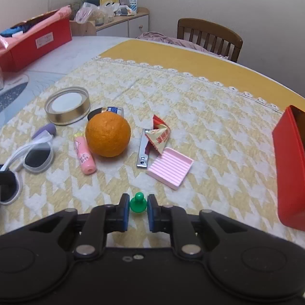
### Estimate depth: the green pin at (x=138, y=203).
14.5 cm or so.

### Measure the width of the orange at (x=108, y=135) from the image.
About 5.1 cm across.

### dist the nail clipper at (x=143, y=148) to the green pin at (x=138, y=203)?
Straight line: 9.5 cm.

